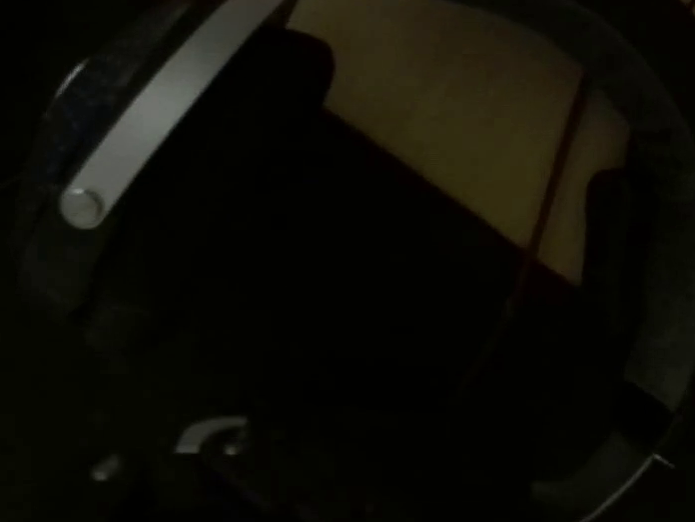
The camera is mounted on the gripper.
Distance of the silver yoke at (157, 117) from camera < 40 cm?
Yes

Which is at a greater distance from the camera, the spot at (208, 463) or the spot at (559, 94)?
The spot at (559, 94)

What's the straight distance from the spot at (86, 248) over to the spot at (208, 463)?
8 cm

